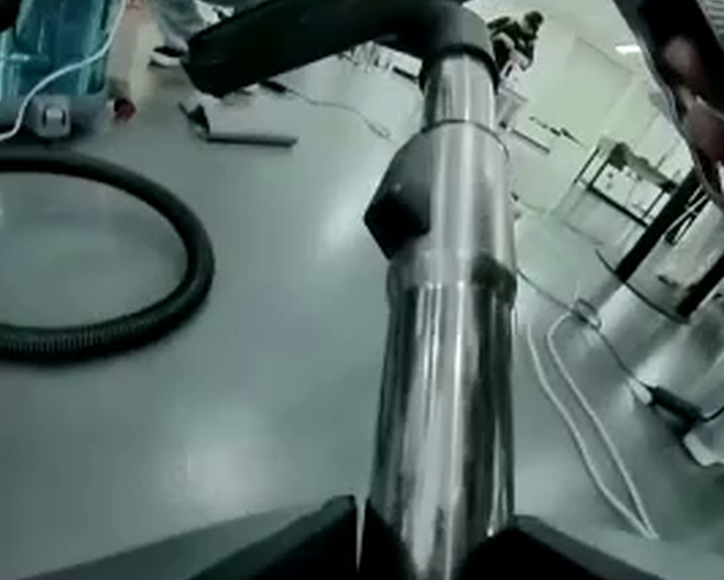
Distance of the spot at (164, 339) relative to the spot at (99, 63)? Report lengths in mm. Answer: About 611 mm.
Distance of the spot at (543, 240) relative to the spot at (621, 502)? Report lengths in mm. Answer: About 1098 mm.
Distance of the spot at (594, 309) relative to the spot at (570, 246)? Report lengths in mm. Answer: About 538 mm.
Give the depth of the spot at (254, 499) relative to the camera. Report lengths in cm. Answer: Around 38.2 cm.
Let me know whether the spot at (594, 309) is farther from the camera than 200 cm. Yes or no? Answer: No.
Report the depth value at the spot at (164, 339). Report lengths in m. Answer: That's 0.495 m.
